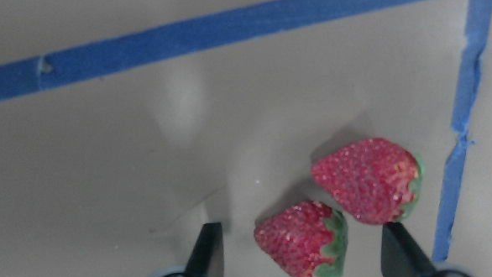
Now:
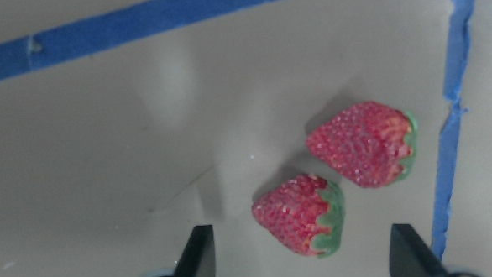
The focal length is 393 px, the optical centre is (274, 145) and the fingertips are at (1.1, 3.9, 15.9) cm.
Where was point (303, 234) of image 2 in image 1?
[306, 263]
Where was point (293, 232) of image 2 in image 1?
[296, 260]
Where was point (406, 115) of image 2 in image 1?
[414, 156]
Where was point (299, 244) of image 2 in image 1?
[301, 273]
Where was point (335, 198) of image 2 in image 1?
[339, 228]
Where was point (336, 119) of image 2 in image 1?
[344, 153]
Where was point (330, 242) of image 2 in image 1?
[333, 272]
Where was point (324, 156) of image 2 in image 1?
[328, 188]
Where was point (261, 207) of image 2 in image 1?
[264, 233]
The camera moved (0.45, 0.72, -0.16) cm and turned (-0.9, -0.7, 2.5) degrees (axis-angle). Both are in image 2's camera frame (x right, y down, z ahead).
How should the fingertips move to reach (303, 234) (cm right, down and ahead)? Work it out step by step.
In image 1: (306, 263)
Lens distortion: small
Without the rotation = (306, 263) rotated by (0.9, 0.7, -2.5) degrees = (316, 255)
Disparity in y = 255 - 234 = 21 px
Pixels from centre = 255 - 145 = 110 px
Depth = (focal length × move down - pixels from centre × move ahead) / disparity = (393 × 0.72 - 110 × (-0.16)) / 21 = (282.96 - (-17.6)) / 21 = 300.56 / 21 = 14.3 cm
Right of the camera = (x - centre x) × depth / focal length = (303 - 274) × 14.3 / 393 = 1.1 cm
Down from the camera = (y - centre y) × depth / focal length = (234 - 145) × 14.3 / 393 = 3.2 cm
From the fingertips = (right, down, depth) - fingertips = (1.1, 3.2, 14.3) - (1.1, 3.9, 15.9) = (0.0, -0.7, -1.6) cm
Would the fingertips close on that exact spot? yes
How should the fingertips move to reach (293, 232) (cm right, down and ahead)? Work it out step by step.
In image 1: (296, 260)
Lens distortion: small
Without the rotation = (296, 260) rotated by (0.9, 0.7, -2.5) degrees = (306, 252)
Disparity in y = 252 - 232 = 20 px
Pixels from centre = 252 - 145 = 107 px
Depth = (focal length × move down - pixels from centre × move ahead) / disparity = (393 × 0.72 - 107 × (-0.16)) / 20 = (282.96 - (-17.12)) / 20 = 300.08 / 20 = 15.0 cm
Right of the camera = (x - centre x) × depth / focal length = (293 - 274) × 15.0 / 393 = 0.7 cm
Down from the camera = (y - centre y) × depth / focal length = (232 - 145) × 15.0 / 393 = 3.3 cm
From the fingertips = (right, down, depth) - fingertips = (0.7, 3.3, 15.0) - (1.1, 3.9, 15.9) = (-0.4, -0.6, -0.9) cm
Would the fingertips close on that exact spot? yes
